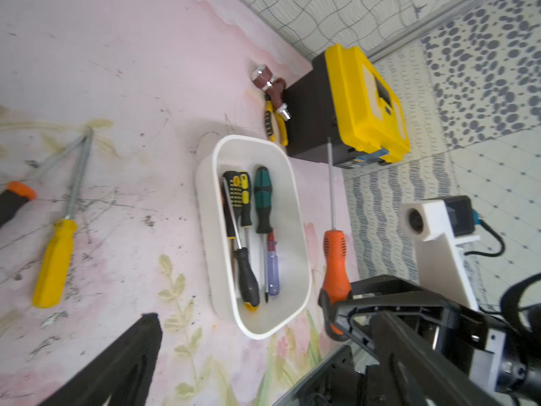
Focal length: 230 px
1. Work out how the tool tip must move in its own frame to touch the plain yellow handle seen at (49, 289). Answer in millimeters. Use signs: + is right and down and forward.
(-177, 58, 71)
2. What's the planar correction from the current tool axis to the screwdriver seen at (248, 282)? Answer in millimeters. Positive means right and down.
(-27, 159)
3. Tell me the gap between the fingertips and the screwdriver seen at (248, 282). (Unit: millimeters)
239
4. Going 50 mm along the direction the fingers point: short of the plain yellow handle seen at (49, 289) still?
yes
